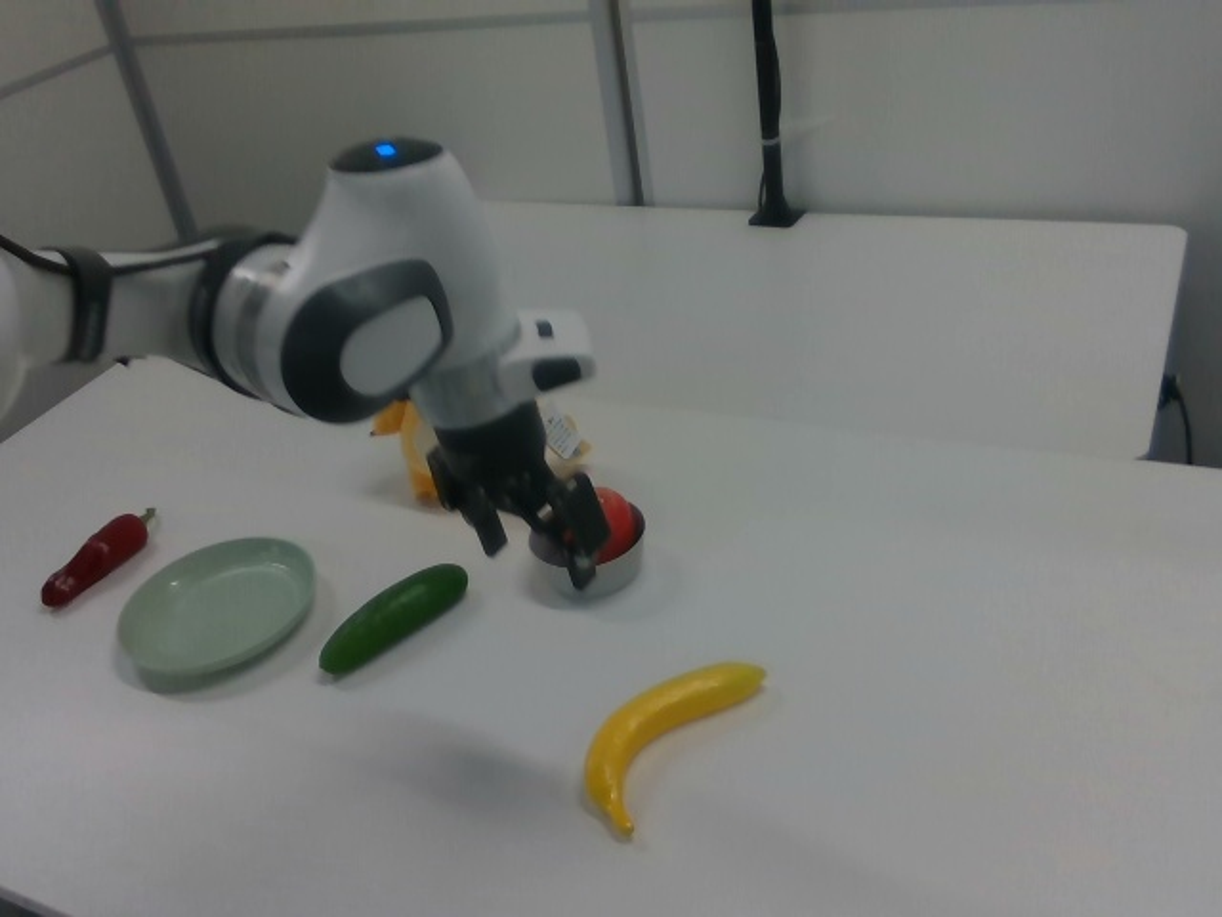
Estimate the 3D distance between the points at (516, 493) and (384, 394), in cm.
18.0
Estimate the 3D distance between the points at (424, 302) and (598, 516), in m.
0.22
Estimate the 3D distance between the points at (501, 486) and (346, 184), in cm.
25.6
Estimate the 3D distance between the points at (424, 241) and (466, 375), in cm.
9.6
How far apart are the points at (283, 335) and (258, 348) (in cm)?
2.4
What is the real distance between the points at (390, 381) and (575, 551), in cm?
22.4
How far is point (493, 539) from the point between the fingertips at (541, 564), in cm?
4.6
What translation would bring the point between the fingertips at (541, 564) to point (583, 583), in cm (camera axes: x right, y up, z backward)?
3.4, -1.1, 3.5
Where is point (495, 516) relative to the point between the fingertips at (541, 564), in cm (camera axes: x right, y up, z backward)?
-3.7, 3.7, -1.2
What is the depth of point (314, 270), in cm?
65.7
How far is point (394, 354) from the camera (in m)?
0.67
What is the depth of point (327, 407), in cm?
66.7
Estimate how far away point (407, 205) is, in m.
0.67
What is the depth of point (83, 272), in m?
0.65
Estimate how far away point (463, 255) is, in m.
0.70
